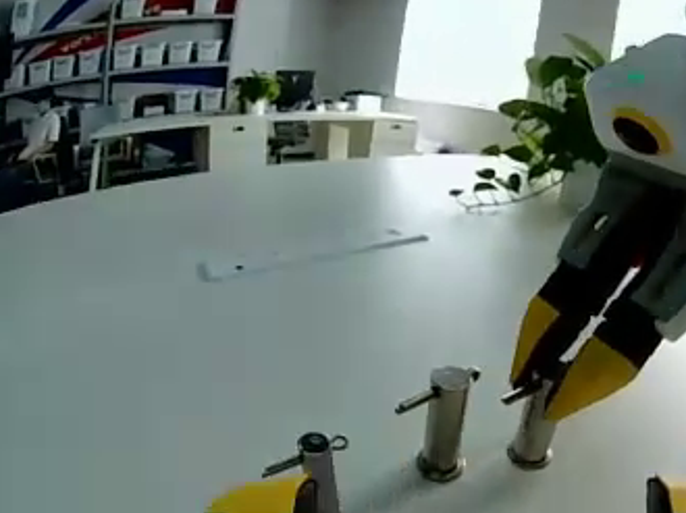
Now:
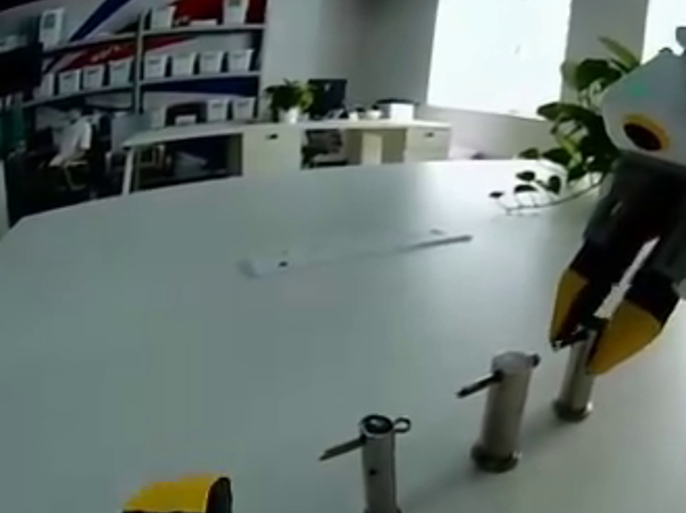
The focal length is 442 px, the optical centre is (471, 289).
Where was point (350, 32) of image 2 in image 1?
[319, 22]
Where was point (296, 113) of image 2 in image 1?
[263, 104]
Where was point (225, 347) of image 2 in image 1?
[181, 356]
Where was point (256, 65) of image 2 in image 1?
[225, 55]
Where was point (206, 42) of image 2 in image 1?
[176, 32]
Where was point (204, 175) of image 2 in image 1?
[171, 169]
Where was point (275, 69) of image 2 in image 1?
[243, 60]
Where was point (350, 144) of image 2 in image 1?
[316, 135]
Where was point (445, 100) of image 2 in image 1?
[413, 93]
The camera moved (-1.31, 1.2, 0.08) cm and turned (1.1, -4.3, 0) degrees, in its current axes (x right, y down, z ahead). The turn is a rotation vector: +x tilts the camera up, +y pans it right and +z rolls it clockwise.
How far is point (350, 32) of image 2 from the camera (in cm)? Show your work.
In image 1: (319, 22)
Lens distortion: too large to triangulate
Estimated depth ≈ 483.5 cm
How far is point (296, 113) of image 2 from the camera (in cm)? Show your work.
In image 1: (263, 104)
Lens distortion: too large to triangulate
Estimated depth ≈ 294.1 cm
